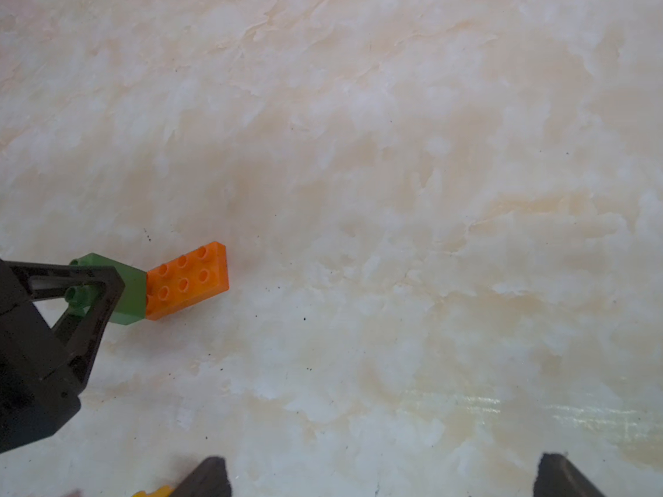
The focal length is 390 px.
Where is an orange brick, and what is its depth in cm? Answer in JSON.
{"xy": [190, 278], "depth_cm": 26.1}
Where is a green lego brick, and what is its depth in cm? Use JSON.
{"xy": [81, 295], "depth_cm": 19.9}
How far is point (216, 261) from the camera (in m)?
0.26
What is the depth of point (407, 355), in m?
0.21
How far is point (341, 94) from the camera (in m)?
0.28
